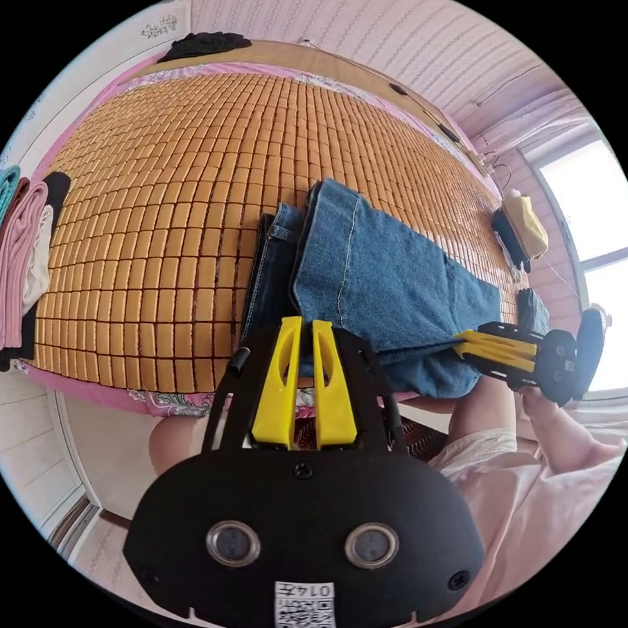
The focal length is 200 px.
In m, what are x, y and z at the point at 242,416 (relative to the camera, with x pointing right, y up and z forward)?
(-0.026, -0.038, 0.063)

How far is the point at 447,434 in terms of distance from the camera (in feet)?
1.181

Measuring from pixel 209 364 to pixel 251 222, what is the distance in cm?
17.1

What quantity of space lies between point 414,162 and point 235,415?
60.6cm

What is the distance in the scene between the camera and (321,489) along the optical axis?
1.57 inches

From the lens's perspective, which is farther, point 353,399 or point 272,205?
point 272,205

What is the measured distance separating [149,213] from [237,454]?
0.278 meters

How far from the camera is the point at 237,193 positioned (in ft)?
0.696

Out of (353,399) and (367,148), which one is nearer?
(353,399)

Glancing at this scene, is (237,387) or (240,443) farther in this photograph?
(237,387)

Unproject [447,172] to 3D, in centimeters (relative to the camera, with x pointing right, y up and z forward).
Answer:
(43.1, 45.5, 44.2)

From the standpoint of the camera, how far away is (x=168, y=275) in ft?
0.579

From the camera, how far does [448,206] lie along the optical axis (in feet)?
1.287

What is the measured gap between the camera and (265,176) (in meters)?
0.231

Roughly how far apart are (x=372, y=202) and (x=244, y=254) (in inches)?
9.12

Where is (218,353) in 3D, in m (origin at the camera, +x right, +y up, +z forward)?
(-0.099, -0.040, 0.185)

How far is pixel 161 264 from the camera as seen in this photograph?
0.574 ft

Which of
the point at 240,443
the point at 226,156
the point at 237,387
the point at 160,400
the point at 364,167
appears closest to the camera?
the point at 240,443

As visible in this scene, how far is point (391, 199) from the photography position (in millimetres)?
315

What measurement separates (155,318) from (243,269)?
0.370 ft

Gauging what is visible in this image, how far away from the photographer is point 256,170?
22.8 centimetres

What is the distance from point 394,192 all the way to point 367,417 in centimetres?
40.6

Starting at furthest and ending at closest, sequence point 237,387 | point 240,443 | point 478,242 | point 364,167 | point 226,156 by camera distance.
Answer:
point 478,242
point 364,167
point 226,156
point 237,387
point 240,443
